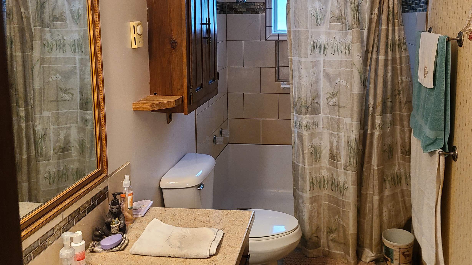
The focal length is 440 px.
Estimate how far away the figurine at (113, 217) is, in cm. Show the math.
Opposite edges: (118, 192), (122, 235)
Real size ~ 17.2 cm
Size in the image = sqrt((122 - 118)**2 + (235 - 192)**2) = 43 px
Depth = focal length * real size / size in the image = 440 * 17.2 / 43 = 176.0 cm
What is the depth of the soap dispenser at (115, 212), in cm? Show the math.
Opposite edges: (113, 193), (116, 234)
Real size ~ 16.2 cm
Size in the image = sqrt((116 - 113)**2 + (234 - 193)**2) = 41 px
Depth = focal length * real size / size in the image = 440 * 16.2 / 41 = 173.9 cm
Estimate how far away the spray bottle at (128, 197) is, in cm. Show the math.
Opposite edges: (126, 174), (127, 225)
Real size ~ 21.0 cm
Size in the image = sqrt((127 - 126)**2 + (225 - 174)**2) = 51 px
Depth = focal length * real size / size in the image = 440 * 21.0 / 51 = 181.2 cm
